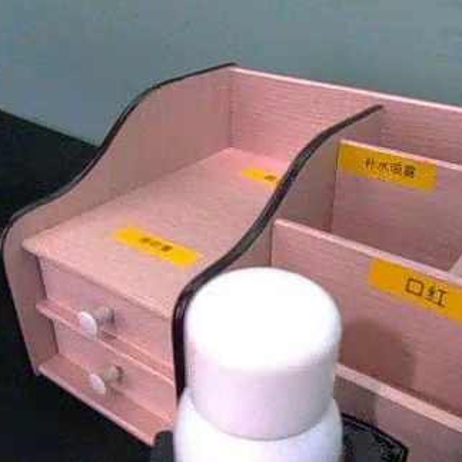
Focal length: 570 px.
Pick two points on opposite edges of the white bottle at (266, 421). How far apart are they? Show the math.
Physical size: about 3.8 cm
Edge pixels: (176, 421), (339, 421)
Apparent size = 339 - 176 = 163 px
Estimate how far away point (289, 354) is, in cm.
11.0
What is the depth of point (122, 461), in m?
0.27
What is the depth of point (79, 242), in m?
0.28
